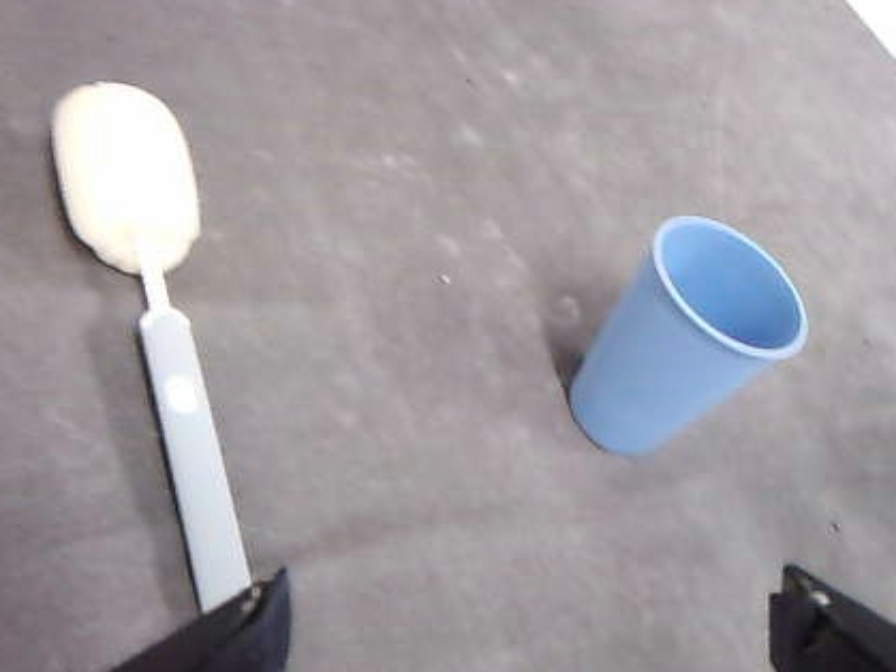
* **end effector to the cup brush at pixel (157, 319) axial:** 27.0 cm.
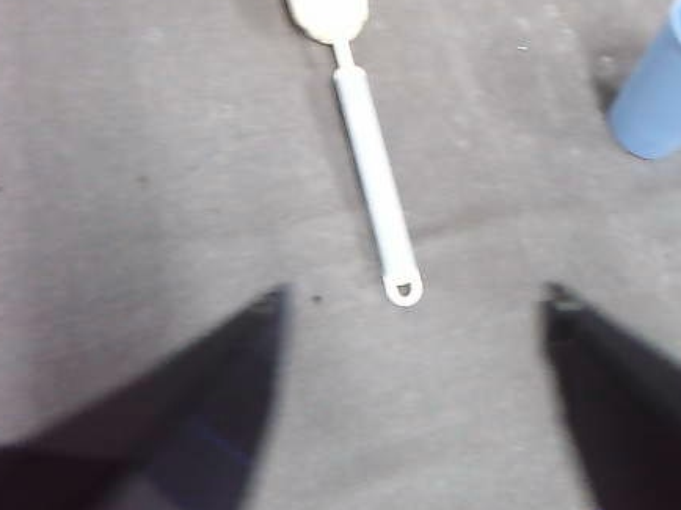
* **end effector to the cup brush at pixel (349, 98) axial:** 33.8 cm.
